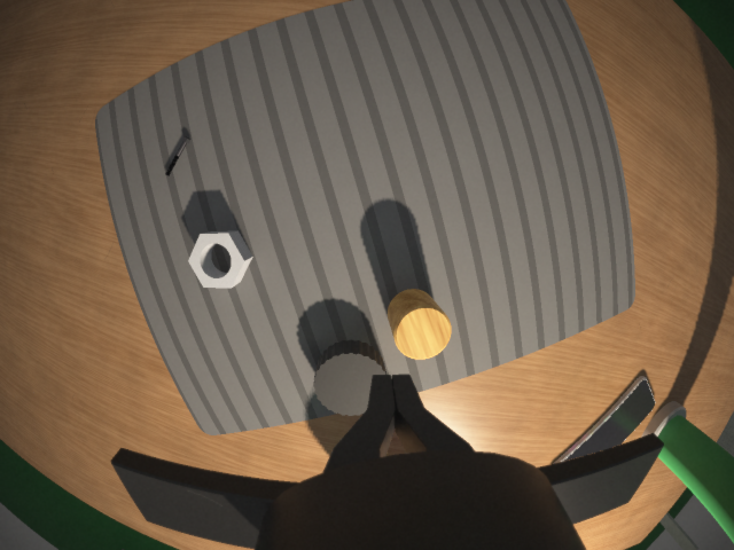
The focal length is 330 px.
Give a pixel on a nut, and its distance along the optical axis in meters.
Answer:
[207, 264], 0.222 meters

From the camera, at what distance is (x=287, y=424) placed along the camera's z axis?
0.264 metres

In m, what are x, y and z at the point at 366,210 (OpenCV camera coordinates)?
(0.000, -0.046, 0.229)

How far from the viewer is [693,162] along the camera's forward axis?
0.749 ft

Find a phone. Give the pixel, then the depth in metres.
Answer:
[616, 422], 0.280 metres

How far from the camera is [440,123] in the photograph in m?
0.218

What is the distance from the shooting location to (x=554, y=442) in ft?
0.941

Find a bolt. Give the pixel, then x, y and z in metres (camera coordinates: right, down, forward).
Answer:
[178,155], at (-0.143, -0.091, 0.209)

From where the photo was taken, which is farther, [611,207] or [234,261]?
[611,207]

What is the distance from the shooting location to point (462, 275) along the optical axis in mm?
242

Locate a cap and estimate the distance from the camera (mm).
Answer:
(346, 376), 229 mm

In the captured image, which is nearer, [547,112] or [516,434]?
[547,112]

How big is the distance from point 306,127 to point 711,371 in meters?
0.648

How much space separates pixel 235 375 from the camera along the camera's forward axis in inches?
9.91

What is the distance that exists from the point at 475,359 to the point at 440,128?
0.185m

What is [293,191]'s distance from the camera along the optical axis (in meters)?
0.224

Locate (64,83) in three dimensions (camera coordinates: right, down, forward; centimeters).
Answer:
(-30.2, -19.2, 18.6)

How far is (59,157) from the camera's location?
0.666 feet

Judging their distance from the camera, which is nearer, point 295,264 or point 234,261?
point 234,261

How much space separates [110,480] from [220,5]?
0.556 m

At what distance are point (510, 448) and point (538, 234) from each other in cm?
21.7

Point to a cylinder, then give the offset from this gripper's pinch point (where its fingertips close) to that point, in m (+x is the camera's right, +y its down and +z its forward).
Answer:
[418,324], offset (0.024, -0.007, 0.093)
